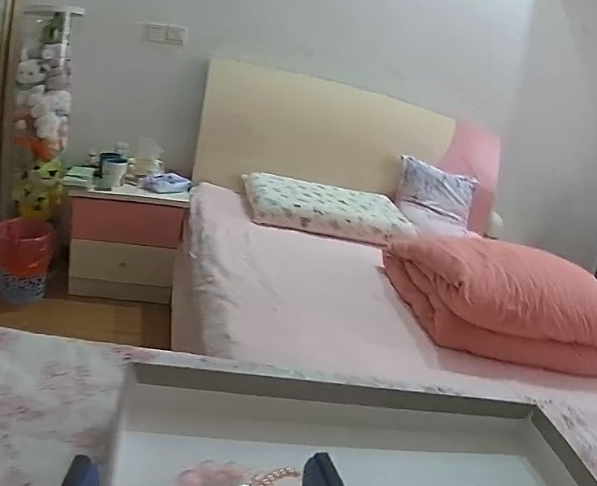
<question>the surface at column 556, row 15 further from lens than the surface at column 159, row 291</question>
<answer>Yes.</answer>
<question>What's the distance from my viewpoint to the surface at column 533, row 124?</question>
<answer>2.49 m.</answer>
<question>Measure how much further back the surface at column 215, row 256 is relative to the surface at column 494, row 308.</question>
<answer>0.25 m.</answer>
<question>what is the distance from camera to the surface at column 287, row 98 minus the distance to the surface at column 199, row 260</question>
<answer>0.66 m.</answer>
<question>Calculate the distance from the surface at column 215, row 256 to the surface at column 556, row 15.</question>
<answer>2.37 m.</answer>
<question>For the log: distance between the surface at column 494, row 308 and the surface at column 199, row 260?</question>
<answer>0.84 m.</answer>
<question>Could you work out the distance between the surface at column 287, row 98 and the surface at column 533, row 124?</question>
<answer>1.38 m.</answer>
